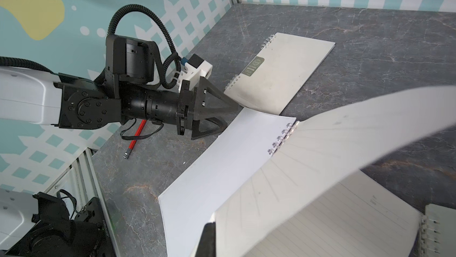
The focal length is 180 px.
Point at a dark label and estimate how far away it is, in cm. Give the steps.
Pixel: (258, 60)
Edge pixels: (245, 74), (261, 57)
Apparent size = √((261 - 245)² + (74 - 57)²) = 23 px
Real size ≈ 6.0 cm
Depth = focal length × real size / apparent size = 180 × 6.0 / 23 = 47.0 cm
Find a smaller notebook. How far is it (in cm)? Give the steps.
Pixel: (264, 88)
Edge pixels: (247, 107), (303, 37)
Apparent size = √((303 - 247)² + (107 - 37)²) = 90 px
Real size ≈ 22.1 cm
Depth = focal length × real size / apparent size = 180 × 22.1 / 90 = 44.2 cm
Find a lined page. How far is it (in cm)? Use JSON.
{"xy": [336, 253], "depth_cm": 22.6}
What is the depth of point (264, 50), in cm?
47.6
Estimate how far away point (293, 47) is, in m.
0.440
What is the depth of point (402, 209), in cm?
22.5
